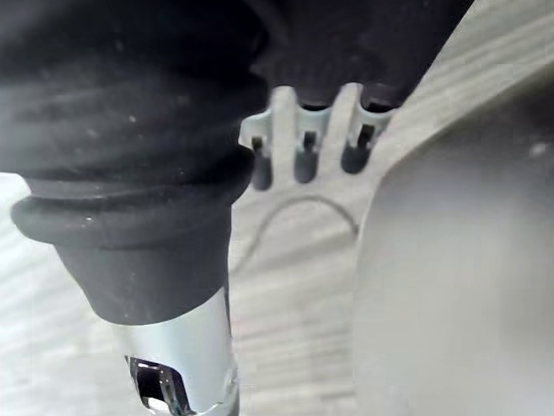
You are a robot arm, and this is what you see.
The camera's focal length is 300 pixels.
What is the depth value of the spot at pixel <32, 330>? Answer: 0.970 meters.
Need depth of the spot at pixel <277, 56> from the camera. Answer: 0.065 meters.
the spot at pixel <121, 91> vs the spot at pixel <265, 302>, which is further away Answer: The spot at pixel <265, 302>.
